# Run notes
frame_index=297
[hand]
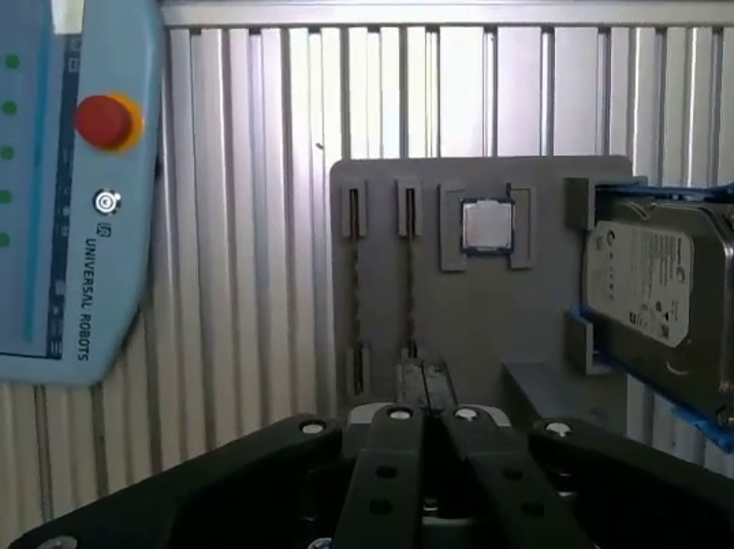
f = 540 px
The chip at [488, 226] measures 0.034 meters across.
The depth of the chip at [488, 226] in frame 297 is 0.357 meters.
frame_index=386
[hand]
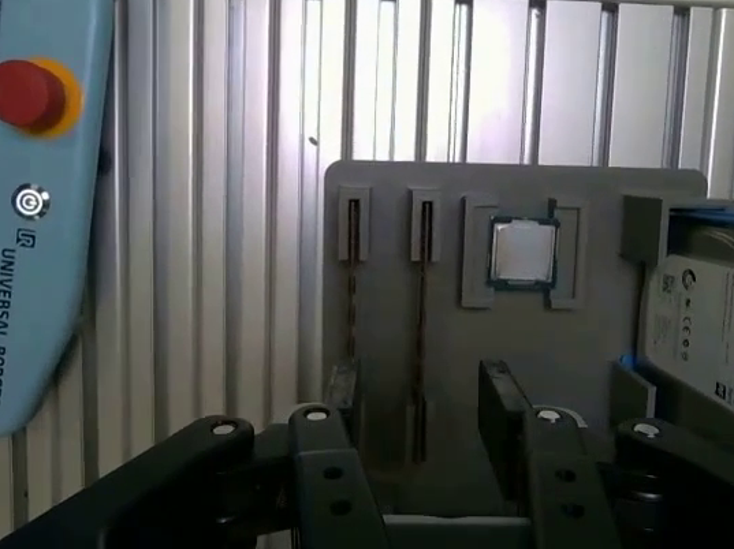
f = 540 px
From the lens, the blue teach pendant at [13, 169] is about 0.253 meters away.
